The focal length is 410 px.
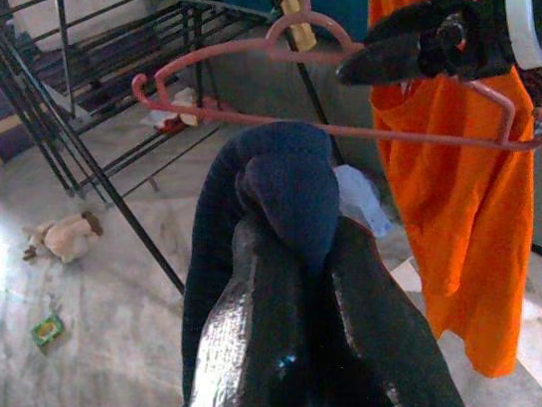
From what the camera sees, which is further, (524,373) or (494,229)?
(524,373)

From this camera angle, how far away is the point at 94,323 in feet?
3.195

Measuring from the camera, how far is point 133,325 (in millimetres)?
952

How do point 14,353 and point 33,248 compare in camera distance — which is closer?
point 14,353

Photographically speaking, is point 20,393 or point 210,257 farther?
point 20,393

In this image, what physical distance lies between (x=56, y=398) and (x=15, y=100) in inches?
26.54

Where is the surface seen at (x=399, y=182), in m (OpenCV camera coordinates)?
(0.172, -0.028, 0.533)

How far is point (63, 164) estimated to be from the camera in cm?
115.0

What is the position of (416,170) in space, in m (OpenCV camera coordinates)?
(0.182, -0.041, 0.497)

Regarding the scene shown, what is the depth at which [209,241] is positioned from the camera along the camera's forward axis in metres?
0.107

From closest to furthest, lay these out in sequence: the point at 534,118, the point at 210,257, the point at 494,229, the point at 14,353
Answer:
1. the point at 210,257
2. the point at 534,118
3. the point at 494,229
4. the point at 14,353

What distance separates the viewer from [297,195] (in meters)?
0.070

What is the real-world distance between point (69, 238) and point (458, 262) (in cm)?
100.0

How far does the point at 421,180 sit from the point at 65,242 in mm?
976

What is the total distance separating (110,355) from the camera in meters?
0.910

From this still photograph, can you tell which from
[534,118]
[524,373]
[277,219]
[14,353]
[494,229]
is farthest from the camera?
[14,353]

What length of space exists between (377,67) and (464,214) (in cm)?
28.2

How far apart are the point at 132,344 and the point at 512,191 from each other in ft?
2.741

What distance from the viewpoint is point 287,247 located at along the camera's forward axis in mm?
70

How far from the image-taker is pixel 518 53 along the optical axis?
0.694 ft

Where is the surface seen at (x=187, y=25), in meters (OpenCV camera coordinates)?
(-0.248, -0.527, 1.176)

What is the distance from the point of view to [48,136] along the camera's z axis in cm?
101.4

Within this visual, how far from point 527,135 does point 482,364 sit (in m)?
0.355
